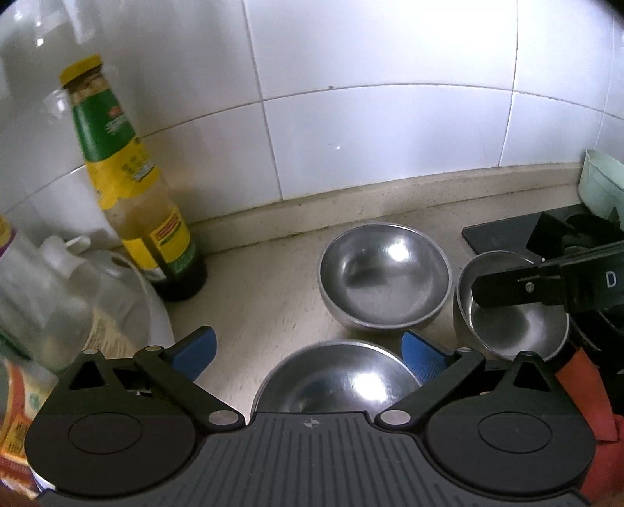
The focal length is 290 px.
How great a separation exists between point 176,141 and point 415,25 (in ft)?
0.871

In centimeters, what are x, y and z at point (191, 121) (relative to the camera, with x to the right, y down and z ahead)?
(-11.9, -13.6, 23.1)

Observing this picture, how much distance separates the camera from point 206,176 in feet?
0.912

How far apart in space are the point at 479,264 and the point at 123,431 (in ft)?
0.843

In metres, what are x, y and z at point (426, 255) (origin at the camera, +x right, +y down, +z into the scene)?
(0.102, -0.009, 0.254)

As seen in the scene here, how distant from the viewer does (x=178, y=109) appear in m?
0.220

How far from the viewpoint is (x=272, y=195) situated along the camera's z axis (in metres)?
0.315

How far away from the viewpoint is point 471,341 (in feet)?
0.606

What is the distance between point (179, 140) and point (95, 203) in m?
0.127

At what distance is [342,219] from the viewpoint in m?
0.347

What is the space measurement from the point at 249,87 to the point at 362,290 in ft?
0.701

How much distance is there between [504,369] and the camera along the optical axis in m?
0.076

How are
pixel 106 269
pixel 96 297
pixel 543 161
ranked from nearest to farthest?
pixel 96 297 → pixel 106 269 → pixel 543 161

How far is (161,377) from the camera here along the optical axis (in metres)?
0.074

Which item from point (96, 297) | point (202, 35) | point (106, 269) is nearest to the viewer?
point (202, 35)

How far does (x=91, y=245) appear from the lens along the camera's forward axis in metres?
0.279

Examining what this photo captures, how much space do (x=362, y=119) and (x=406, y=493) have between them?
0.304 m

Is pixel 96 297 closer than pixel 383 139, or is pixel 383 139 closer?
pixel 96 297

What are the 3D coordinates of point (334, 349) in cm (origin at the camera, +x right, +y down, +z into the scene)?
(1.2, 5.8, 19.2)

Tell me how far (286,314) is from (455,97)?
1.005 ft

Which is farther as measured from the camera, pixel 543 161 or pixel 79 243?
pixel 543 161

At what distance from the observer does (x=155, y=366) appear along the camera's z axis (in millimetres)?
79

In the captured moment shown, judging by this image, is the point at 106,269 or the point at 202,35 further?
the point at 106,269
